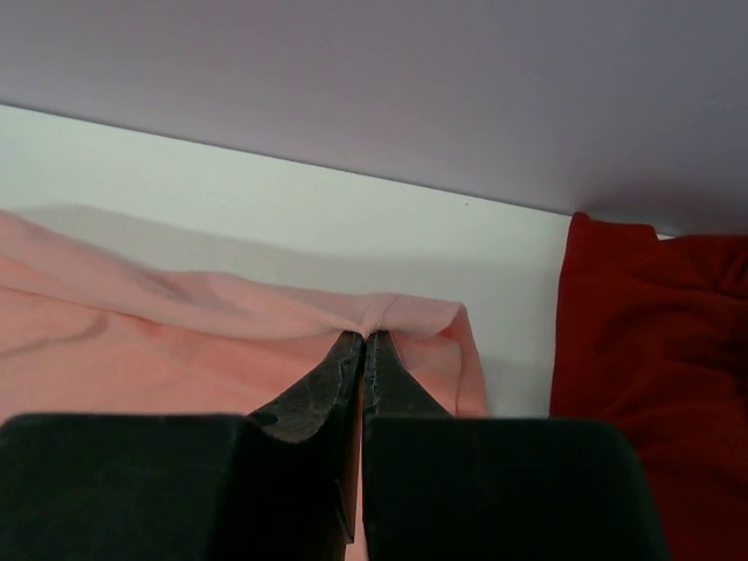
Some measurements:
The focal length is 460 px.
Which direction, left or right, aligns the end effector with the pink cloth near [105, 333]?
left
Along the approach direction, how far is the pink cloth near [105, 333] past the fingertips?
7.2 cm
